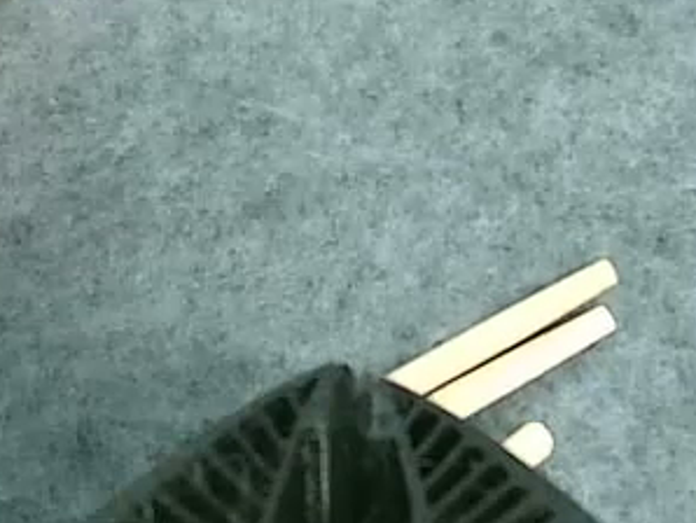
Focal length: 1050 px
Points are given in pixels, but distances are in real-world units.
What distance separates the spot at column 339, row 290 from the spot at column 138, row 262? A rough figure will do. roughly 0.04 m
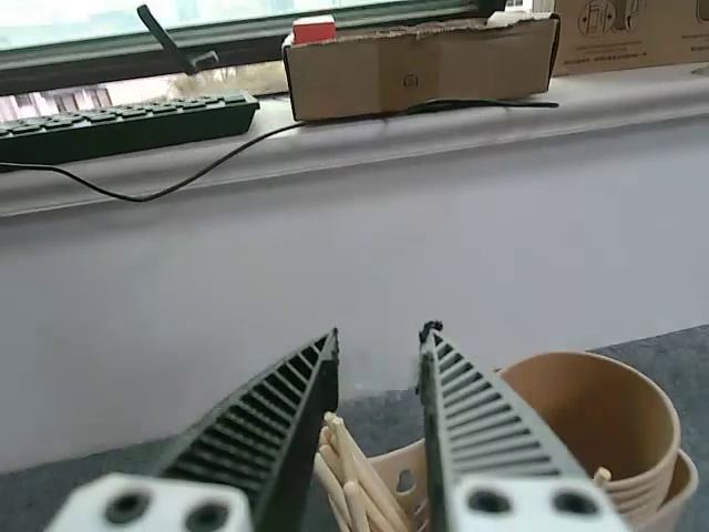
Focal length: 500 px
What distance separates the spot at column 152, row 263 from the spot at column 500, row 68? A rough figure will do. roughly 0.29 m
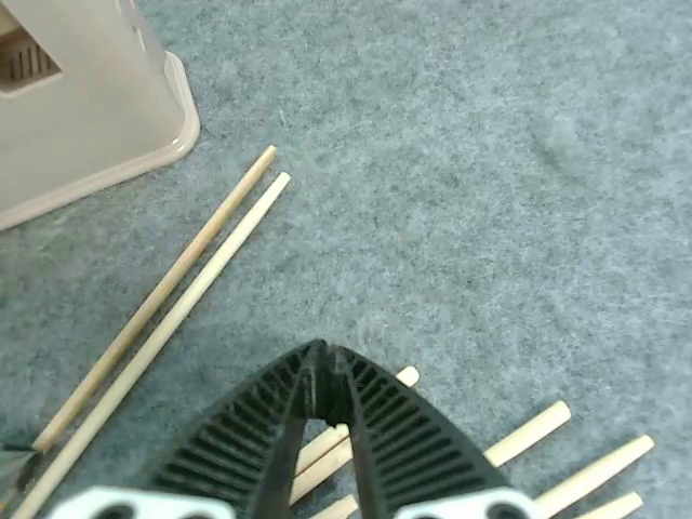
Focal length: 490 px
What distance separates the spot at column 544, row 168 from the spot at column 401, row 457? A rough figure will do. roughly 0.14 m
